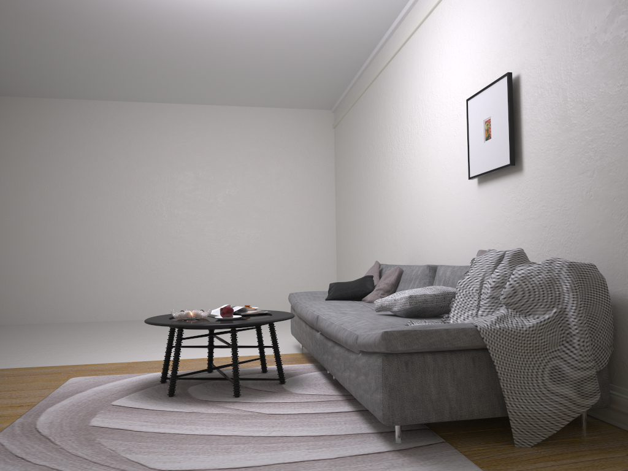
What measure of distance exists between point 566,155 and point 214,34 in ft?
13.7

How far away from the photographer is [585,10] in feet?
8.90

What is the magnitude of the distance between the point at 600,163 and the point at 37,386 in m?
3.61

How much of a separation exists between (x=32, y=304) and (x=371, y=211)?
4.96 metres

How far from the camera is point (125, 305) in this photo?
7878 mm

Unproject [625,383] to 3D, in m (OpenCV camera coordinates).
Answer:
(1.31, 0.67, 2.46)

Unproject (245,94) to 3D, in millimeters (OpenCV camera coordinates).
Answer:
(-1290, -2030, 7769)

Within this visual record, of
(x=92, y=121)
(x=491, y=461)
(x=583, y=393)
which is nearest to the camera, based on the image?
(x=491, y=461)

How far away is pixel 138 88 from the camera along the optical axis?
7418 mm

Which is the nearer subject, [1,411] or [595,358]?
[595,358]

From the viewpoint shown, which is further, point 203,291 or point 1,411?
point 203,291

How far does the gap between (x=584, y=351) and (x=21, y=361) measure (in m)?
4.39

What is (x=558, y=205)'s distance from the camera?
294 centimetres

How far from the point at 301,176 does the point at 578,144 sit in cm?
602

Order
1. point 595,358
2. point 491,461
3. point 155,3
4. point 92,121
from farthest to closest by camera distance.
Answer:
point 92,121, point 155,3, point 595,358, point 491,461

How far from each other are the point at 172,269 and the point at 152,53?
3.18 meters

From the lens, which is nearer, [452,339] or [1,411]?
[452,339]

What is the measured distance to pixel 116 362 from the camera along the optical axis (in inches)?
176

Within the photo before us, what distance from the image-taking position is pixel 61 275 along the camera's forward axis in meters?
7.72

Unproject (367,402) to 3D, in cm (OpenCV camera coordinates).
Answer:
(14, 75, 243)

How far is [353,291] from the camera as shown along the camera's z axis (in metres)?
4.50

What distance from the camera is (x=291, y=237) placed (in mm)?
8432

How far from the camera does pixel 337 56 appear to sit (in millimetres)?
6400
